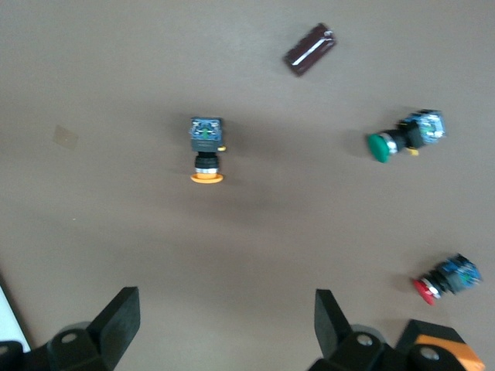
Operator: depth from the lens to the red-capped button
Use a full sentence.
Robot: Along the camera's viewing axis, the red-capped button is 414 millimeters out.
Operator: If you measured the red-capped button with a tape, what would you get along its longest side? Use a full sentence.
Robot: The real-world length of the red-capped button comes to approximately 82 millimeters.
